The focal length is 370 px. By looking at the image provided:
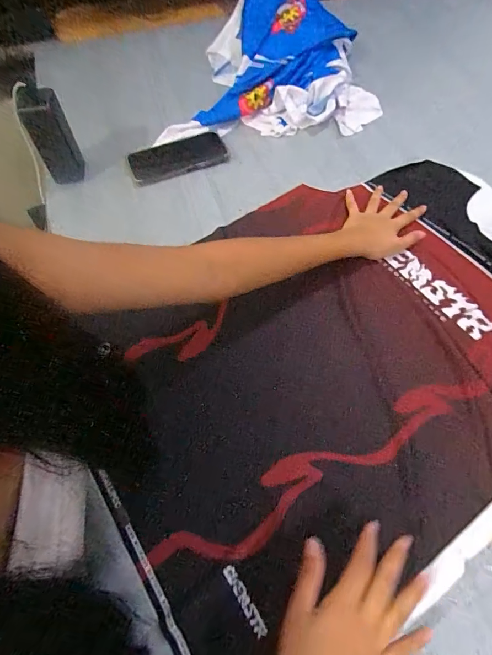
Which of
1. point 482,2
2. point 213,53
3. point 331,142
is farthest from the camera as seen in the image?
point 482,2

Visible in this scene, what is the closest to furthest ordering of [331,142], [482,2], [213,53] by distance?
[331,142] → [213,53] → [482,2]

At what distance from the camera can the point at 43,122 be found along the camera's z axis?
57.2 centimetres

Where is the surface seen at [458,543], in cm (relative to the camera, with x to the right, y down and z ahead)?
(21.2, 21.6, 37.0)

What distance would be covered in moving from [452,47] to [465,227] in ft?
2.847

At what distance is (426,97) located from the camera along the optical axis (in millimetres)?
1201

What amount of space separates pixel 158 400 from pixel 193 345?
3.17 inches

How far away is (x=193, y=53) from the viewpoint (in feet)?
2.834

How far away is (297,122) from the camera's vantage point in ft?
2.365

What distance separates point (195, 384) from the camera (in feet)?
1.542

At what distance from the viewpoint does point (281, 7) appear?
74.8 cm

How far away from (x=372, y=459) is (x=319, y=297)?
0.720 feet

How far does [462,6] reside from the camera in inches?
40.27

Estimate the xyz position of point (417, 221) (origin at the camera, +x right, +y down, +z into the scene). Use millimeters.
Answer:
(264, -164, 574)

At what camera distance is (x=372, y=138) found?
68.5 centimetres

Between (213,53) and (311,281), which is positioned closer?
(311,281)

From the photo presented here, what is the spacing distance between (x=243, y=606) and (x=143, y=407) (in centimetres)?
22.9

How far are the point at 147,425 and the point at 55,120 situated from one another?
0.488 m

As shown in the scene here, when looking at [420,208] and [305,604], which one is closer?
[305,604]

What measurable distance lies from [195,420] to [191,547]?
0.442 feet

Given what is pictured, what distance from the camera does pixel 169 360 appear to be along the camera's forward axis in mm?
475

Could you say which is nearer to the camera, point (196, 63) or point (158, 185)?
point (158, 185)

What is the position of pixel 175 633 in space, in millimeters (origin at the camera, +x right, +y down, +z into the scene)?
(-64, 275, 334)
